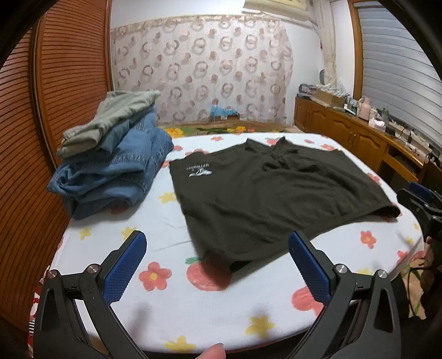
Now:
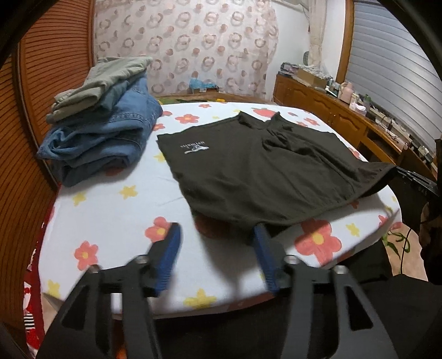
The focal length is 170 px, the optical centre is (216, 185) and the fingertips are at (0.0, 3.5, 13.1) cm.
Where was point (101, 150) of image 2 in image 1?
[104, 190]
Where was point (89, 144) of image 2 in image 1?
[92, 183]
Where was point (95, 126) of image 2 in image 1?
[98, 167]
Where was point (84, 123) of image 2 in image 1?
[89, 161]
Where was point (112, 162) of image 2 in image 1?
[116, 202]
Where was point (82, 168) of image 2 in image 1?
[89, 204]
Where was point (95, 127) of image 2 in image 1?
[98, 168]
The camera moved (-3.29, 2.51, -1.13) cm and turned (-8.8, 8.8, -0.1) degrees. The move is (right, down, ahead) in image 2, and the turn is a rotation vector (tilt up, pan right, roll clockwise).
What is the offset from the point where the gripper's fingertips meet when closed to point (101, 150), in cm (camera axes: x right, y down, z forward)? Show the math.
In image 1: (104, 190)
Lens distortion: significant, but it mostly cancels in the depth
With the camera's turn undone = (104, 190) rotated by (8.8, -8.8, 0.1) degrees = (61, 162)
Parallax in x = 61 - 101 = -40 px
Pixels from centre = 61 - 216 = -155 px
Depth = (focal length * move right - pixels from centre * move ahead) / parallax = (170 * (-3.29) - (-155) * (-1.13)) / (-40) = (-559.3 - 175.15) / (-40) = -734.45 / (-40) = 18.4 cm
Right of the camera ≈ -15.2 cm
Down from the camera ≈ -4.7 cm
From the fingertips = (right, down, depth) - fingertips = (-15.2, -4.7, 18.4) - (0.0, 3.5, 13.1) = (-15.2, -8.2, 5.3) cm
If I closed now, would that point be between the fingertips? no
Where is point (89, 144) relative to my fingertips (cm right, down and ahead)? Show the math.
In image 1: (92, 183)
Lens distortion: significant, but it mostly cancels in the depth
With the camera's turn undone = (92, 183) rotated by (8.8, -8.8, 0.1) degrees = (44, 154)
Parallax in x = 44 - 89 = -45 px
Pixels from centre = 44 - 216 = -172 px
Depth = (focal length * move right - pixels from centre * move ahead) / parallax = (170 * (-3.29) - (-172) * (-1.13)) / (-45) = (-559.3 - 194.36) / (-45) = -753.66 / (-45) = 16.7 cm
Right of the camera ≈ -16.3 cm
Down from the camera ≈ -5.3 cm
From the fingertips = (right, down, depth) - fingertips = (-16.3, -5.3, 16.7) - (0.0, 3.5, 13.1) = (-16.3, -8.8, 3.6) cm
If I closed now, would that point be between the fingertips? no
